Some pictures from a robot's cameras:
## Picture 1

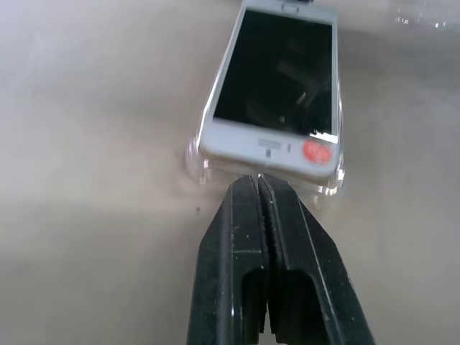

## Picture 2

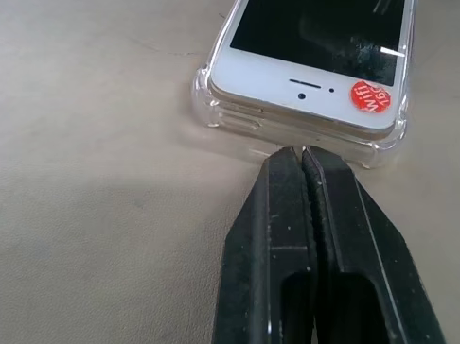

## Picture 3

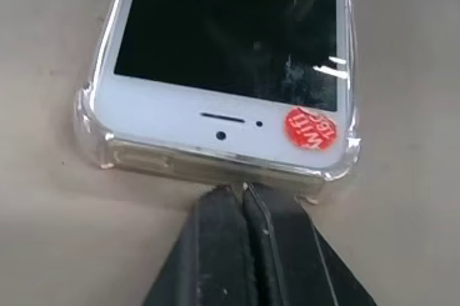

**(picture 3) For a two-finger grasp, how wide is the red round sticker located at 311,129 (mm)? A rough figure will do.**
12

